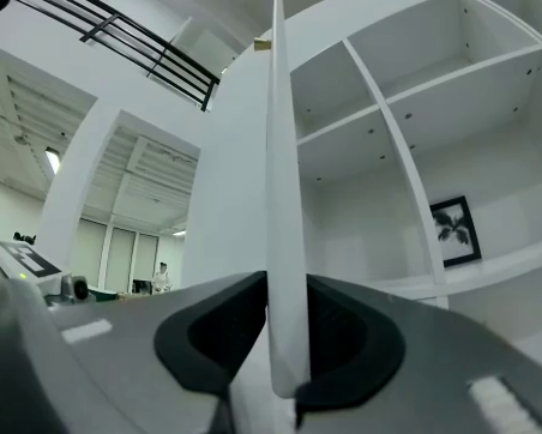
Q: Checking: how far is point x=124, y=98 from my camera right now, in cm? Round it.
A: 103cm
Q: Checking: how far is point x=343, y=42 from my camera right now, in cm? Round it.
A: 34cm
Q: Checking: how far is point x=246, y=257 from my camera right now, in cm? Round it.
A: 80cm
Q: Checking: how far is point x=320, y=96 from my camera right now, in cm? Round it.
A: 55cm
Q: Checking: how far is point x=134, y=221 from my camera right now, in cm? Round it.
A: 435cm
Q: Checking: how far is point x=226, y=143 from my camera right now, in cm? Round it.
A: 122cm
